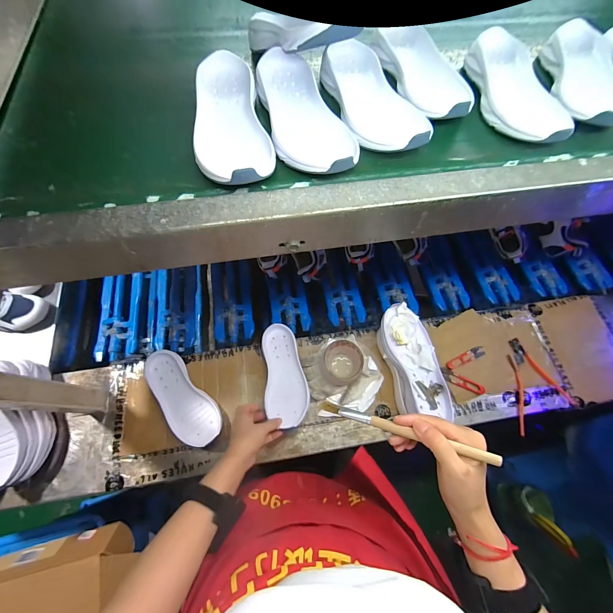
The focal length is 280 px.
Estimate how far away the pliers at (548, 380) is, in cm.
60.9
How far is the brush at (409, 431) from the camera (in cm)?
32.3
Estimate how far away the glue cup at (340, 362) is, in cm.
59.5
